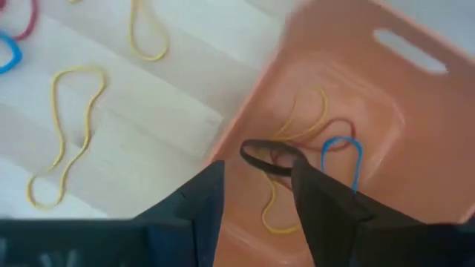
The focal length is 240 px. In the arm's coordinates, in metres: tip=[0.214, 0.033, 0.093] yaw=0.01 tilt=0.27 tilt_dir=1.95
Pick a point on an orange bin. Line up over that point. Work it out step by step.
Orange bin: pixel (415, 141)
Where the gripper would land: (261, 140)
Offset right in the image ≈ 0.120 m
Offset up in the image ≈ 0.003 m
Image right, in the arm's axes = (cos(yaw), sin(yaw)) = (cos(0.01), sin(0.01)) = (1.000, 0.010)
Image up, in the arm's axes = (-sin(yaw), cos(yaw)) = (-0.010, 1.000)
Move = offset right × image right + offset up × image up = 0.120 × (1.000, 0.010) + 0.003 × (-0.010, 1.000) = (0.120, 0.004) m
Goal = tip + move = (0.214, 0.033) + (0.120, 0.004) = (0.334, 0.037) m
Length of the move = √(0.120² + 0.004²) = 0.120 m
Already lined up (within 0.02 m)? 0.120 ≥ 0.02, so no
